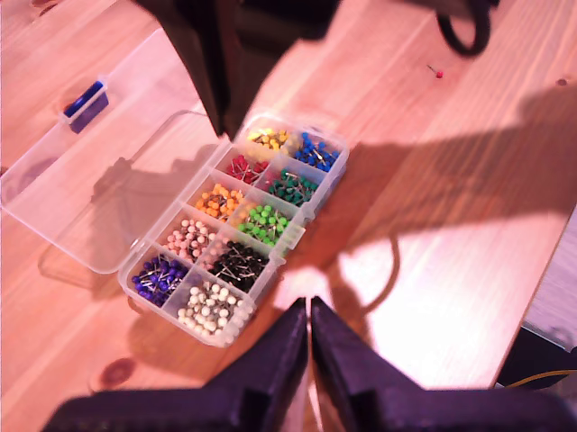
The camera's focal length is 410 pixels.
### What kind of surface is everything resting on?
Everything is resting on a light wooden surface with visible grain and knots.

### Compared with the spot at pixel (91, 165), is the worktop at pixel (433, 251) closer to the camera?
yes

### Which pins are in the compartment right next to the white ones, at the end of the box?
The dark blue-purple pins are in the compartment next to the white ones.

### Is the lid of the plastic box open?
Yes, it's open.

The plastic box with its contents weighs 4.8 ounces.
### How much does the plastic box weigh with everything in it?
The plastic box with its contents weighs 4.8 ounces.

